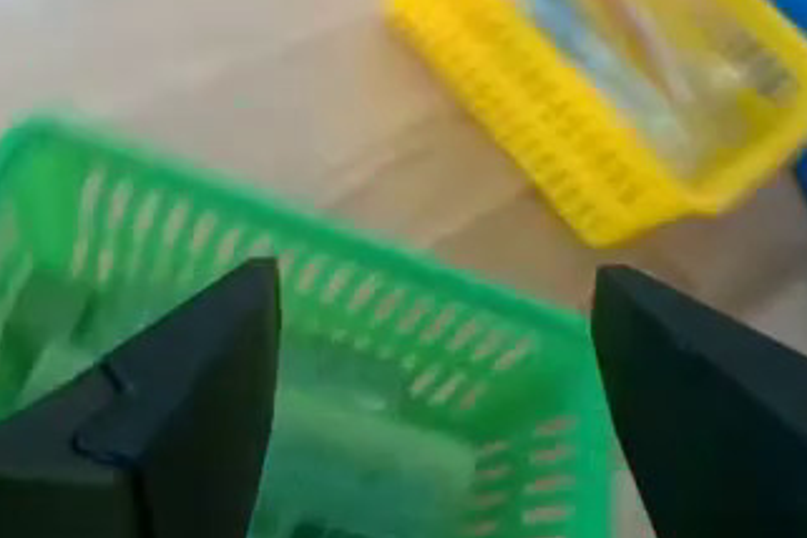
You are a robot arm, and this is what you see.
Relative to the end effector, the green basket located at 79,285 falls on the left.
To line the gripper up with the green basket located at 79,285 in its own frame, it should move 3.0 inches left and 1.5 inches down.
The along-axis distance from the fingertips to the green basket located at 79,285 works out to 3.0 inches.
